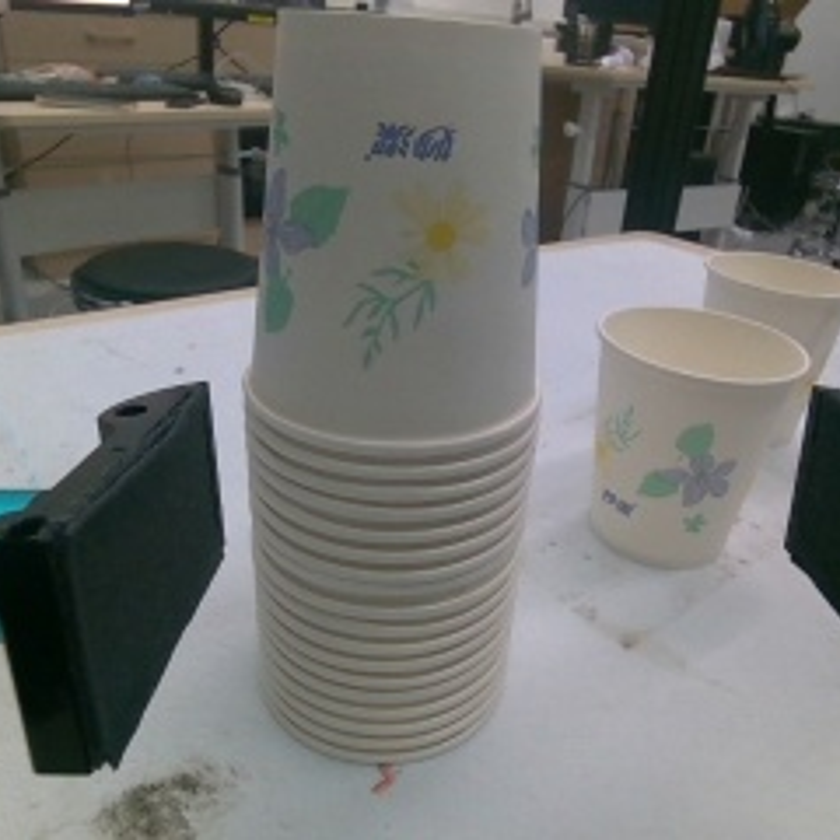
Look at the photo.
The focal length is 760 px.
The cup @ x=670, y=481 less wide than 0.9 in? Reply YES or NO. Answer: NO
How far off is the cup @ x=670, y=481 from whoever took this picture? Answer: Roughly 10.3 in
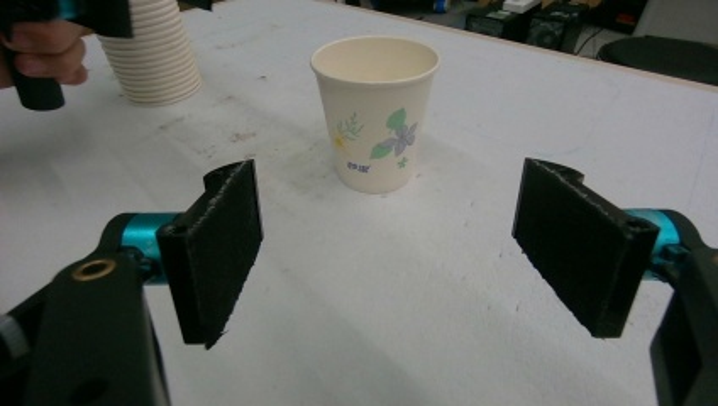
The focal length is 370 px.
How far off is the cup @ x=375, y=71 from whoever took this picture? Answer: Roughly 9.5 in
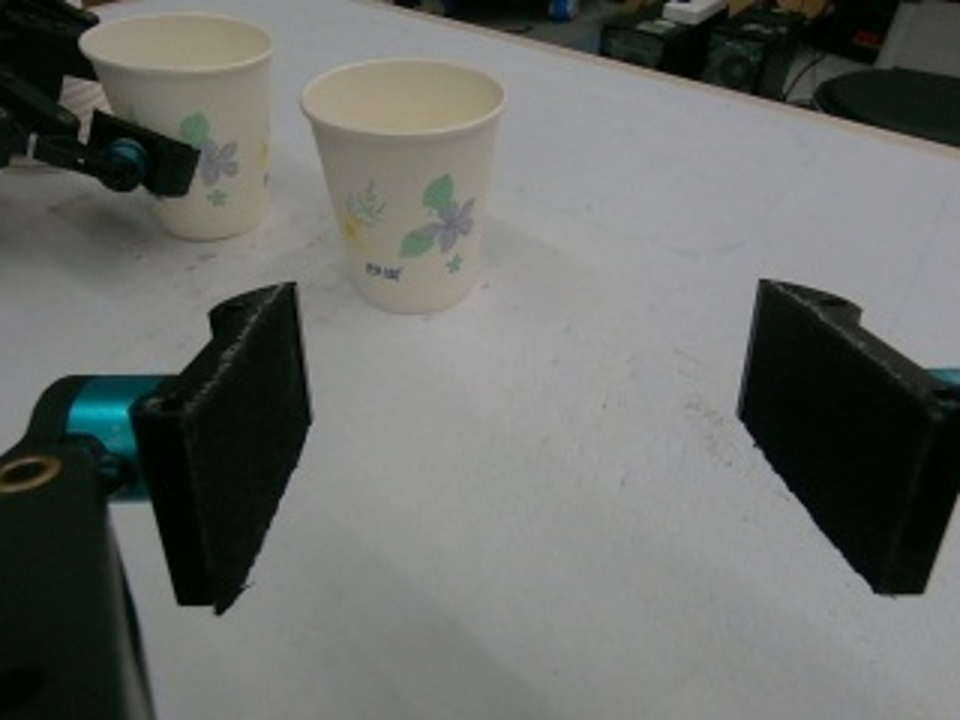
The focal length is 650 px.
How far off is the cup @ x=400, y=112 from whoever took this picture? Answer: Roughly 10.3 in
